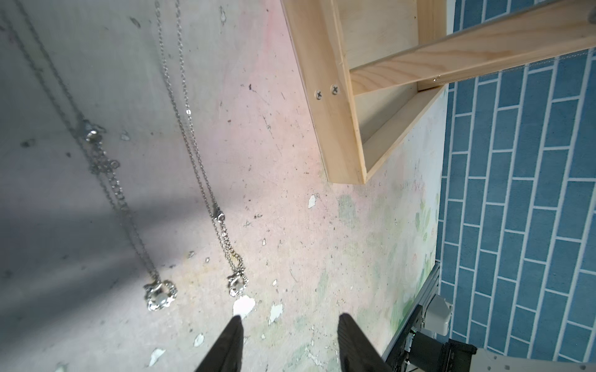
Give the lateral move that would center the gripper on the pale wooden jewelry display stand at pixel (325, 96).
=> To be in line with the pale wooden jewelry display stand at pixel (325, 96), the fingertips should slide 2.7 centimetres right.
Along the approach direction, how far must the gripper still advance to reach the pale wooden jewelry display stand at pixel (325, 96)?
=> Projected onto the approach axis, the distance from the fingertips to the pale wooden jewelry display stand at pixel (325, 96) comes to 11.8 centimetres.
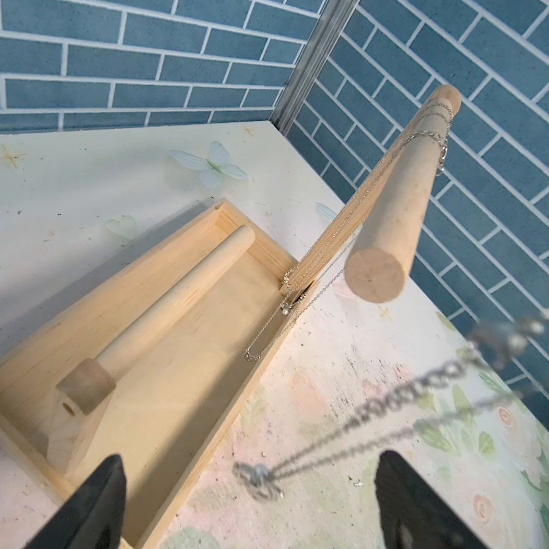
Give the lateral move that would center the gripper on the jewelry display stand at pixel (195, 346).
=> To be in line with the jewelry display stand at pixel (195, 346), the fingertips should slide 5.3 centimetres left.
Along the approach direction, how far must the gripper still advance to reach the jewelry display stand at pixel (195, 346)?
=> Projected onto the approach axis, the distance from the fingertips to the jewelry display stand at pixel (195, 346) comes to 20.1 centimetres.
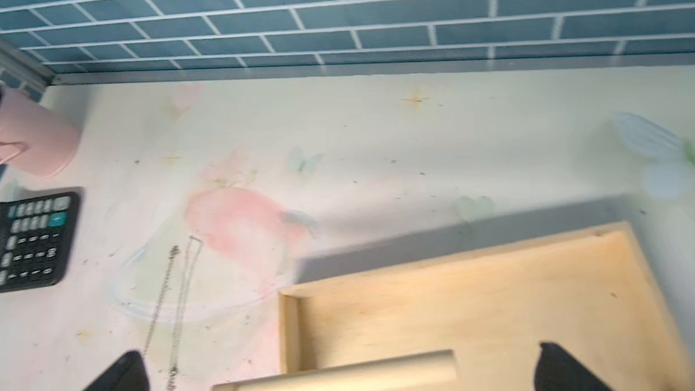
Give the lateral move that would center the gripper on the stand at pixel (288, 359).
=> To be in line with the stand at pixel (288, 359), the fingertips should slide 4.0 centimetres left.
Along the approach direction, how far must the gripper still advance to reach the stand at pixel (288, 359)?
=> Projected onto the approach axis, the distance from the fingertips to the stand at pixel (288, 359) comes to 17.6 centimetres.
